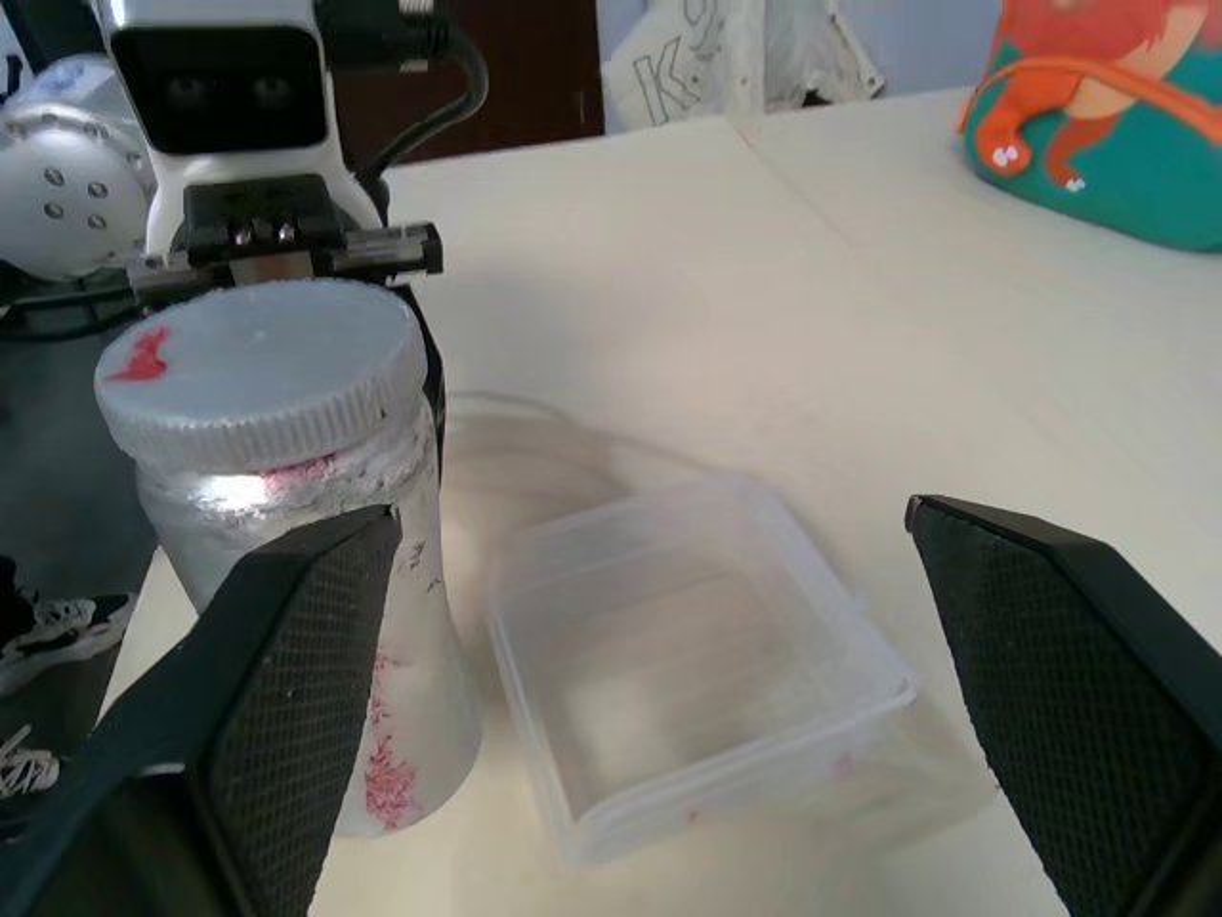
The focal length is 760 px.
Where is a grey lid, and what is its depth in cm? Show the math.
Pixel: (264, 377)
Opposite edges: (99, 404), (423, 350)
Apparent size = √((423 - 99)² + (404 - 350)²) = 328 px
Physical size ≈ 4.9 cm
Distance from the camera = focal length · physical size / apparent size = 760 · 4.9 / 328 = 11.4 cm
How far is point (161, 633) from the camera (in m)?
0.278
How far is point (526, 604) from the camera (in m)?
0.278
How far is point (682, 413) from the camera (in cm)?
35.7
